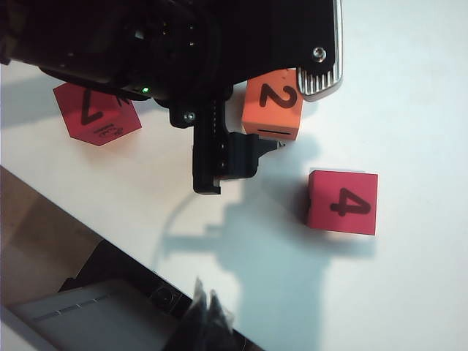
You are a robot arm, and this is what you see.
- Compute the lateral displacement of the orange block at <273, 99> from the center of the fingertips.
- Close to 0.035 metres to the right.
- In the left-right direction, how far is the red block at <98, 117> from the fingers?
- 0.122 metres to the left or so.
- How far must the jaws travel forward to reach the level of the orange block at <273, 99>?
- The orange block at <273, 99>: 0.216 metres.
- How much approach distance remains between the fingertips and the red block at <98, 117>?
- Roughly 0.220 metres ahead of the tips.
